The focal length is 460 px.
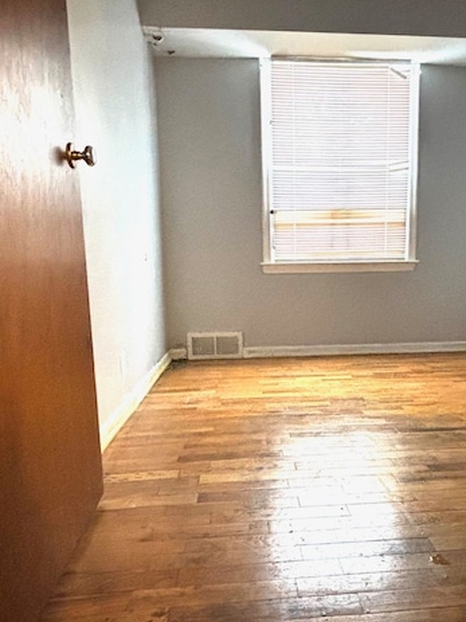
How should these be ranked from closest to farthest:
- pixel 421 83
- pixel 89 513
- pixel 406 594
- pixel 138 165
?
pixel 406 594, pixel 89 513, pixel 138 165, pixel 421 83

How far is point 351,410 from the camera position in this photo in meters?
2.51

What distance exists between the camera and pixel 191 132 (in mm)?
3799

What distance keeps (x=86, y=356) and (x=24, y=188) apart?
58 cm

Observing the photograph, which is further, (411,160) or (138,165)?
(411,160)

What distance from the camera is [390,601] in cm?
107

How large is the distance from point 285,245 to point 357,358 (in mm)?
1133

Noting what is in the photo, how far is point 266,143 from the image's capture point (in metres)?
3.79

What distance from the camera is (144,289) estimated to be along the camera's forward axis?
3140 mm

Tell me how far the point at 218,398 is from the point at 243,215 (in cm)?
167

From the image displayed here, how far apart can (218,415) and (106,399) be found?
607 mm

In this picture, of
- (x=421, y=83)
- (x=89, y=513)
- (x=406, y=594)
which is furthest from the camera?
(x=421, y=83)

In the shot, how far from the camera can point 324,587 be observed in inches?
44.9

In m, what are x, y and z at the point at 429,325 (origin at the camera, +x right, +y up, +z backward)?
(1.75, -0.14, -3.91)

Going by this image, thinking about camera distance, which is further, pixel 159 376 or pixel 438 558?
pixel 159 376

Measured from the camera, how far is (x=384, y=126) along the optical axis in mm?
3786

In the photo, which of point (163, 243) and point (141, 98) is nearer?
point (141, 98)

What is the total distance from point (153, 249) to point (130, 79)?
1.08 m

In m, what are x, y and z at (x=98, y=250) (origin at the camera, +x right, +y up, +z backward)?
(-0.58, 0.26, -2.18)

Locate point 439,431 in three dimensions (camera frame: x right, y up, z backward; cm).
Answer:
(101, -59, -212)

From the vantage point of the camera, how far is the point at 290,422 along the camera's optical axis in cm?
236

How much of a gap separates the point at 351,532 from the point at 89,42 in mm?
2228

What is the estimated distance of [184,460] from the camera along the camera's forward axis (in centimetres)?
198
